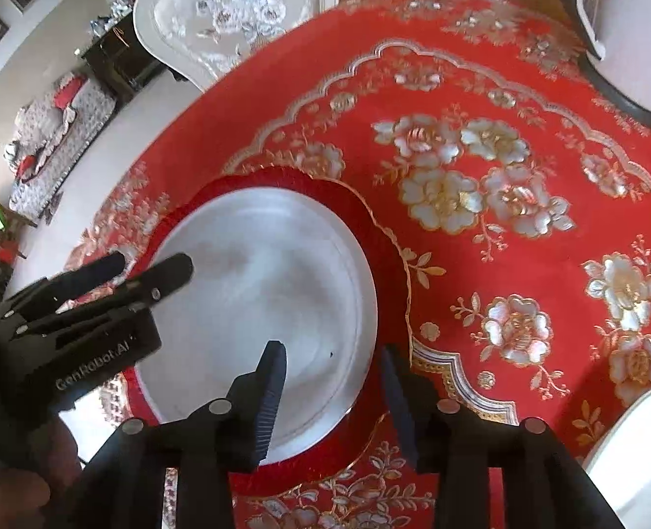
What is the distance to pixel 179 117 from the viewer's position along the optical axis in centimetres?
34.9

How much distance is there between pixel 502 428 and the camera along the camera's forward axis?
68 mm

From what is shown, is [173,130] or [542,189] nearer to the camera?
[542,189]

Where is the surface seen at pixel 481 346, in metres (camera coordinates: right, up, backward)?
(0.095, -0.050, -0.163)

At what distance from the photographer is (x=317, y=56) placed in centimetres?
31.2

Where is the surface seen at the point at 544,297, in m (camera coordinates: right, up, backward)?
(0.143, -0.021, -0.160)

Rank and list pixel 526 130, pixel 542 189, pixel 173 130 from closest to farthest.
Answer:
pixel 542 189 → pixel 526 130 → pixel 173 130

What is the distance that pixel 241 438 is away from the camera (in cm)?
7.1

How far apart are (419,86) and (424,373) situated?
0.840ft

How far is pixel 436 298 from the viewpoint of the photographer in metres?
0.18

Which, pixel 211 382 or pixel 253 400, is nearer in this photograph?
pixel 253 400

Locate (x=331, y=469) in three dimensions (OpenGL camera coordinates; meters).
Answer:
(0.002, -0.096, -0.118)

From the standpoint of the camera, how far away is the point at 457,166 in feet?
0.69

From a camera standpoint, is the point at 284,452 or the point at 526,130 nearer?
the point at 284,452

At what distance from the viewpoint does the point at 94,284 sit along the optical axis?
161mm

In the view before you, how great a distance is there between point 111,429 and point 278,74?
439 millimetres

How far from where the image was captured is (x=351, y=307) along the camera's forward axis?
14.3 centimetres

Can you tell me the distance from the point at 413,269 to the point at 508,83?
231mm

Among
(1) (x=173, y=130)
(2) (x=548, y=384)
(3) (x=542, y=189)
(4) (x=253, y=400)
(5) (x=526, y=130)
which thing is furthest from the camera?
(1) (x=173, y=130)

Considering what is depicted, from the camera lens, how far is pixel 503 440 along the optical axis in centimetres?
6.3

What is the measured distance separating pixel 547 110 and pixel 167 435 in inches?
13.85

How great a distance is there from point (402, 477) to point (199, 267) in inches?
7.33

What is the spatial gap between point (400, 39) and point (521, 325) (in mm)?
342
